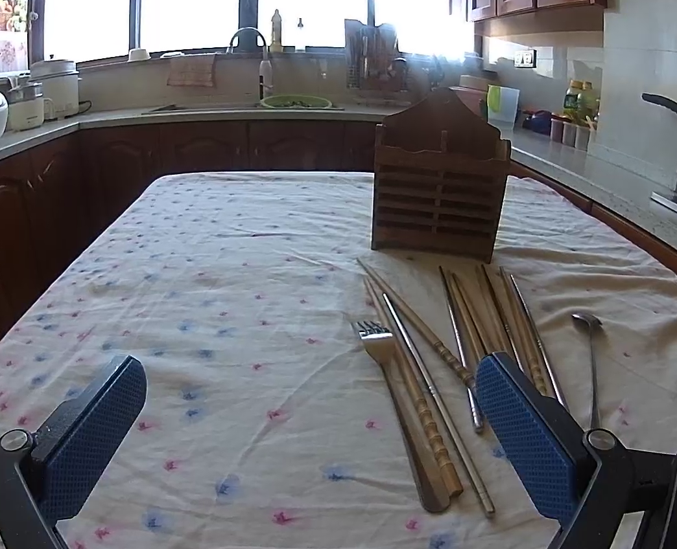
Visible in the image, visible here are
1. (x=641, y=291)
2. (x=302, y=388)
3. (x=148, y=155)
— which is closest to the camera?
(x=302, y=388)

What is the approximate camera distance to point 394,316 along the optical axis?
1.077ft

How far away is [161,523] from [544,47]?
1958mm

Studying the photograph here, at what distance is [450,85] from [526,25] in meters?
0.540

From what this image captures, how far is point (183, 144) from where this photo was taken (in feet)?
4.511

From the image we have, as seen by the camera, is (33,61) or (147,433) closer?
(147,433)

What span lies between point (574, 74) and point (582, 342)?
4.772 feet

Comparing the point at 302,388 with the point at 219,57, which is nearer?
the point at 302,388

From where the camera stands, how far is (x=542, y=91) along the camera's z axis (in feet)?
4.860

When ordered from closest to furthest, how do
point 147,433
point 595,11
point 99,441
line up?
1. point 99,441
2. point 147,433
3. point 595,11

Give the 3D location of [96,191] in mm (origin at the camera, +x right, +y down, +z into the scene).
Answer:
(-991, -329, 1407)

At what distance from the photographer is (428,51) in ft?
6.383

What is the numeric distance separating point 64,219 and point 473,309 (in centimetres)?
148.3

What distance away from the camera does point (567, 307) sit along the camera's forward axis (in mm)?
350

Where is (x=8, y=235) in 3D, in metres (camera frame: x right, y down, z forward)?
(-0.990, -0.096, 0.900)

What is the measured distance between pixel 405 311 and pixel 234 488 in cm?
20.5

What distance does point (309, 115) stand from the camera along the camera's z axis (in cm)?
138.6

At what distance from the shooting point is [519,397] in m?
0.086

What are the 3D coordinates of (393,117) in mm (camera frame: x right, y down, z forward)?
(68, -184, 444)

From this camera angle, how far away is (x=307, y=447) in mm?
209

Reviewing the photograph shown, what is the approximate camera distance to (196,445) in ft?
0.656

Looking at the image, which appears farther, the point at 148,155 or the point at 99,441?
the point at 148,155

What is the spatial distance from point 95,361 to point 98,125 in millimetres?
1437
